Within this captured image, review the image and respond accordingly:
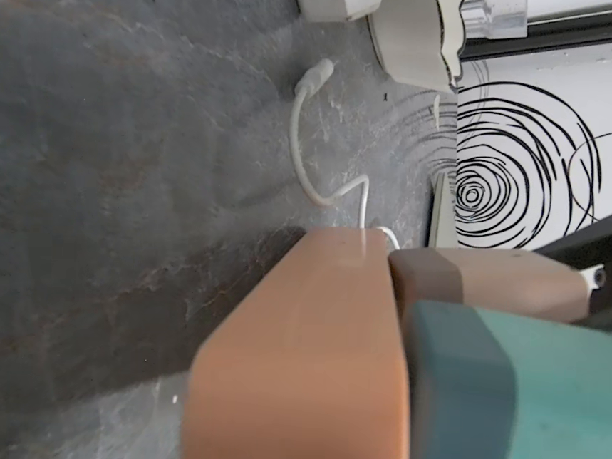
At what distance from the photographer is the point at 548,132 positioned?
0.723 metres

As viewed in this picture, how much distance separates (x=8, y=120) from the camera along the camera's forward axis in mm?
89

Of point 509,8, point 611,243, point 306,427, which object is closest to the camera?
point 306,427

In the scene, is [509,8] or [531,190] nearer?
[509,8]

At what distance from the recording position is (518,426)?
0.070 meters

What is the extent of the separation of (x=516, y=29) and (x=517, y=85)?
0.281 metres

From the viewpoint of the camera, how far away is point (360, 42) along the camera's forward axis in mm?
285

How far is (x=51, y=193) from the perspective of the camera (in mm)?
97

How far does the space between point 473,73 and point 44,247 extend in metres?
0.784

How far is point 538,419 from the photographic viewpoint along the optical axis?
0.070 metres

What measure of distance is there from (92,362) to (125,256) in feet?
0.079

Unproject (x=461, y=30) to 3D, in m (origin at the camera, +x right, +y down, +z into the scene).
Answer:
(0.122, -0.146, 0.378)

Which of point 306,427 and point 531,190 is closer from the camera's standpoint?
point 306,427

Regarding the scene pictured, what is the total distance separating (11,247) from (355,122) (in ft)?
0.714

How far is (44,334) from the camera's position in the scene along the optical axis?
96 mm

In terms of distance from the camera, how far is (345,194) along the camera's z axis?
0.869 feet

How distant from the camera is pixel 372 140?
1.022ft

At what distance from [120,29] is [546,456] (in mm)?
118

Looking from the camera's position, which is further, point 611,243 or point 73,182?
point 611,243

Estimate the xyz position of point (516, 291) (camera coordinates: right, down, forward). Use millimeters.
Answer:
(52, 15, 120)

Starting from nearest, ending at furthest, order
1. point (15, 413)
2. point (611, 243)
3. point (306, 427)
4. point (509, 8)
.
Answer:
1. point (306, 427)
2. point (15, 413)
3. point (611, 243)
4. point (509, 8)

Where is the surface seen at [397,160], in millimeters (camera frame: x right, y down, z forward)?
(71, -50, 374)

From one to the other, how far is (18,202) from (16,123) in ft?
0.046
